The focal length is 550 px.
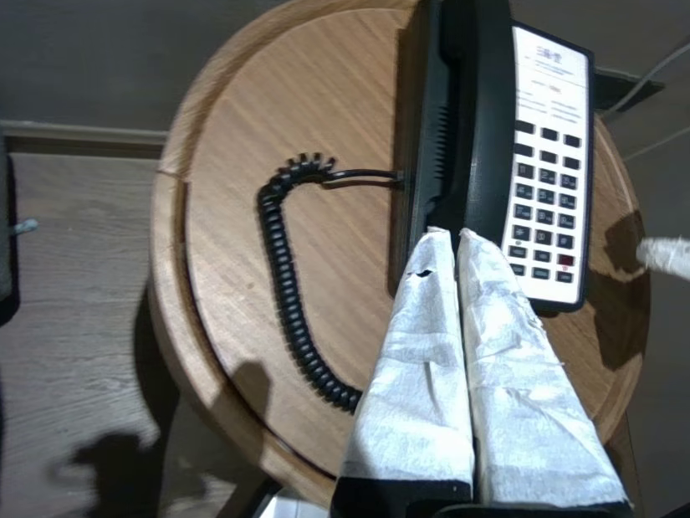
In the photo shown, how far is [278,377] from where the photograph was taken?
1.135 ft

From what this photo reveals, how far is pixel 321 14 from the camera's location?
424 mm

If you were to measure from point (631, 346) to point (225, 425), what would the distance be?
343 mm

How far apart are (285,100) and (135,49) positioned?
0.30 metres

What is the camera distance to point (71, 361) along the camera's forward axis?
0.87 meters

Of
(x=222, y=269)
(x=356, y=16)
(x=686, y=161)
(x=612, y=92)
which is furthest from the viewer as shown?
(x=686, y=161)

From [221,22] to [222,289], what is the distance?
348 mm

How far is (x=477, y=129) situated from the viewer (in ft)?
1.12

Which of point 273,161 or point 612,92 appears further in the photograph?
point 612,92

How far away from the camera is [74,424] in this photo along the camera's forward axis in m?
0.85

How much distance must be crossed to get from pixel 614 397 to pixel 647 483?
2.911 feet

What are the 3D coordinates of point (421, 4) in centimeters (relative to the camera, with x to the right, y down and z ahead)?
(6.0, -19.2, 41.1)

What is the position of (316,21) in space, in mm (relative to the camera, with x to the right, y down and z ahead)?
(-19, -179, 419)

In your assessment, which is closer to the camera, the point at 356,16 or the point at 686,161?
the point at 356,16

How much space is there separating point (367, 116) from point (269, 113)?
0.242 ft

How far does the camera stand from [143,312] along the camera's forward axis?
91.3 centimetres

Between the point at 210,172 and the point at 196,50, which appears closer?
the point at 210,172

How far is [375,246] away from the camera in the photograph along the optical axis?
393 millimetres

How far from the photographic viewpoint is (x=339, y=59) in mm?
419

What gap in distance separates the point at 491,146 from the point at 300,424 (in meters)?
0.21

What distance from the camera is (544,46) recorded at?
1.379 feet

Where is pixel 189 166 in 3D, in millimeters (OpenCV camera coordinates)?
(-96, -58, 357)

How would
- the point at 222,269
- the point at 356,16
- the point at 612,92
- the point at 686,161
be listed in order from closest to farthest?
the point at 222,269 < the point at 356,16 < the point at 612,92 < the point at 686,161
